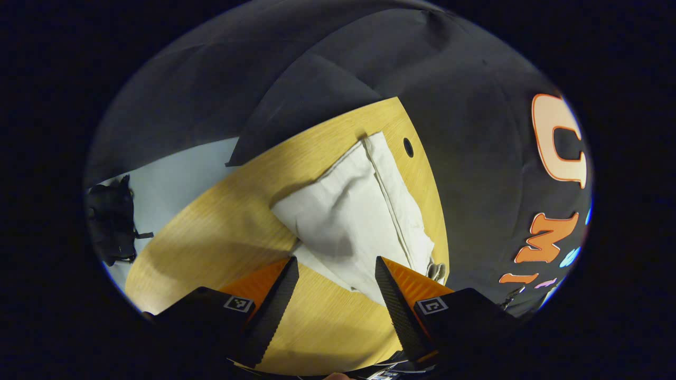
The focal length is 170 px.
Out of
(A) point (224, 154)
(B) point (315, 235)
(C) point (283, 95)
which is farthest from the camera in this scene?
(A) point (224, 154)

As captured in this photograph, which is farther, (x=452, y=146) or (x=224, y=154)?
(x=224, y=154)

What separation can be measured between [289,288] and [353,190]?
144mm

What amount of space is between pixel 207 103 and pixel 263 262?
20.34 inches

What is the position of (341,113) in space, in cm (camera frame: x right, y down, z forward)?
(1.8, -29.6, 49.9)

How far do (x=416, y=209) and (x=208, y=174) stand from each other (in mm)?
885

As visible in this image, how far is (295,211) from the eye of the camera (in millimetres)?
144

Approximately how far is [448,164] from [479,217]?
291mm

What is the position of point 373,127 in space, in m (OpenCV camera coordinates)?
(0.070, -0.141, 0.292)

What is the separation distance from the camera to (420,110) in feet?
1.357

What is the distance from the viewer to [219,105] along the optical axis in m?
0.362

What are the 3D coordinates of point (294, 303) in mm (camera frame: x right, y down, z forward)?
(-44, 132, 138)

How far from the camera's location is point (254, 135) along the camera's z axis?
53.9 cm

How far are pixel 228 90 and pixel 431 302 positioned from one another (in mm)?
582

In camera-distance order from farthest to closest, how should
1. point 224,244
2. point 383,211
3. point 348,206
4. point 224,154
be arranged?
point 224,154, point 383,211, point 348,206, point 224,244

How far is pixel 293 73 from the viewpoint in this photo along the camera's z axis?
31.4 cm

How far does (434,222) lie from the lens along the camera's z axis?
50.7 cm

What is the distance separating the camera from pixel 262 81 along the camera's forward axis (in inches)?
13.63

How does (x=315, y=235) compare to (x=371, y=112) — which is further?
(x=371, y=112)

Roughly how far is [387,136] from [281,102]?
0.327 m

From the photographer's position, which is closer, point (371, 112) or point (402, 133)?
point (371, 112)

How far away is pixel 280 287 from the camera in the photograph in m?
0.091

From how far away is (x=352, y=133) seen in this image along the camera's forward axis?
0.241 meters
